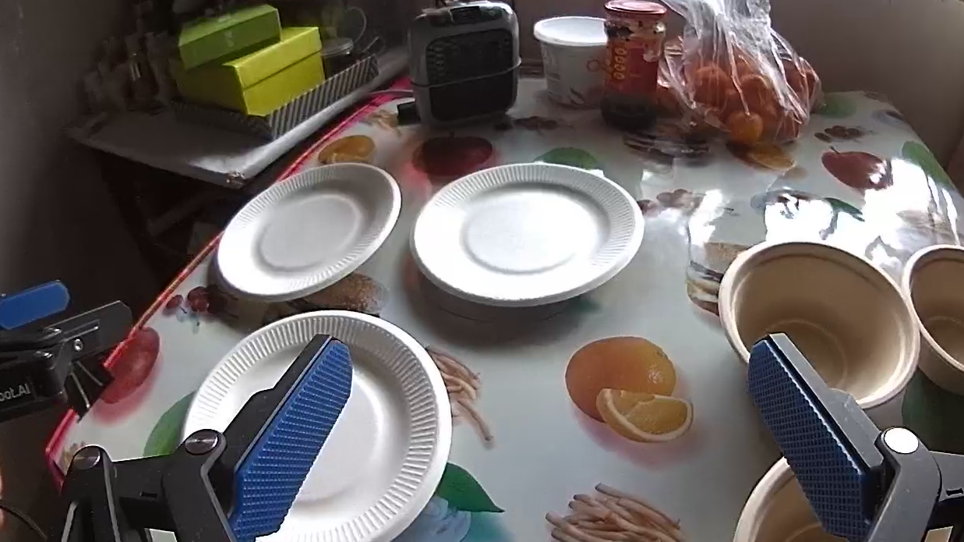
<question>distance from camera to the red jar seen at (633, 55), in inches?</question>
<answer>About 18.8 in.</answer>
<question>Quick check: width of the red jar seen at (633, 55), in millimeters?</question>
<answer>About 57 mm.</answer>
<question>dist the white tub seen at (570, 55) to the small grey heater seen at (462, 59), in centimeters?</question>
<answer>About 12.6 cm.</answer>
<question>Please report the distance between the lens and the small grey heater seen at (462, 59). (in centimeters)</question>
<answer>About 47.9 cm.</answer>
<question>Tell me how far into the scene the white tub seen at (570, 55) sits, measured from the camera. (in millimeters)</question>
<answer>About 531 mm.</answer>
